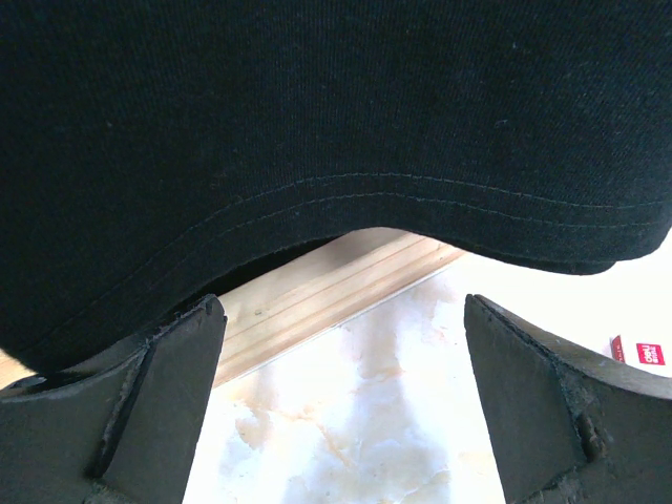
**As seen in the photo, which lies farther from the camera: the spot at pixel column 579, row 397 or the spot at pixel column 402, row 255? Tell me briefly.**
I'd go with the spot at pixel column 402, row 255.

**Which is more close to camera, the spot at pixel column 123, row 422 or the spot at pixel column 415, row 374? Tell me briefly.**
The spot at pixel column 123, row 422 is closest.

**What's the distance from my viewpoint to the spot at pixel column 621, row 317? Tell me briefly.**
The depth is 21 cm.

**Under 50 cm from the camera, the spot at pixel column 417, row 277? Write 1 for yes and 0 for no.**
1

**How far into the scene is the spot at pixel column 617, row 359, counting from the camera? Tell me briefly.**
20 cm or so.

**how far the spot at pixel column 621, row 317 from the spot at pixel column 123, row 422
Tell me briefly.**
Best guess: 23 cm.

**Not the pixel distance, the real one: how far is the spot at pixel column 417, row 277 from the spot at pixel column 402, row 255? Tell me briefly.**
Around 3 cm, point to point.

